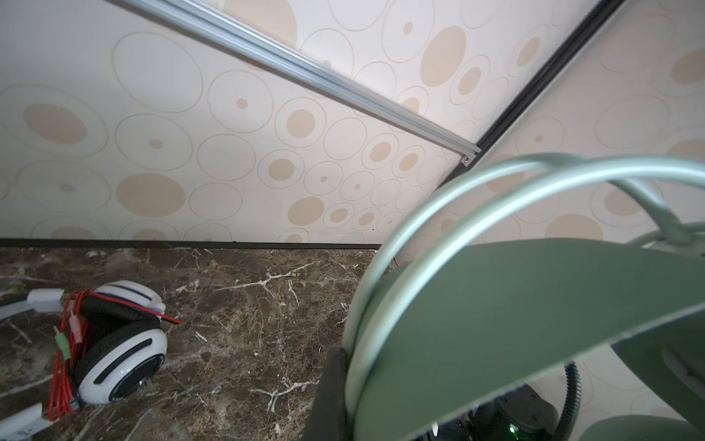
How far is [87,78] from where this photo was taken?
326 millimetres

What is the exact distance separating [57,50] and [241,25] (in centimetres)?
21.7

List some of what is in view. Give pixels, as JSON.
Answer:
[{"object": "red cable", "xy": [61, 366]}]

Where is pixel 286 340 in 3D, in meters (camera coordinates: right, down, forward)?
(-0.133, 0.239, 0.524)

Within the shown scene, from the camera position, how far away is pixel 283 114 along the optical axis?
46.3 cm

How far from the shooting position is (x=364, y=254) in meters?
0.838

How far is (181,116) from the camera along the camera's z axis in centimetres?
40.0

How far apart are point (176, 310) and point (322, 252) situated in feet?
1.248

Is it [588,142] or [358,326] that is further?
[588,142]

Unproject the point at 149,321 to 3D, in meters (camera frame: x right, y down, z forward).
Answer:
(-0.291, 0.137, 0.359)

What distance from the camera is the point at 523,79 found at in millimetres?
632

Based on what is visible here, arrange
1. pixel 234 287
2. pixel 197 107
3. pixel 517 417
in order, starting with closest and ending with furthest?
pixel 517 417 < pixel 197 107 < pixel 234 287

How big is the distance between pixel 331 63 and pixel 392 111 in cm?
15.3

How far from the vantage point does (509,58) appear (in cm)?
56.8

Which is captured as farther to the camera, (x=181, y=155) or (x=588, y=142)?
(x=588, y=142)

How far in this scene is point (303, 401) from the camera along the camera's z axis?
466mm

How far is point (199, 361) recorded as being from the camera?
426mm

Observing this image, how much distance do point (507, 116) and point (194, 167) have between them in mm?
786
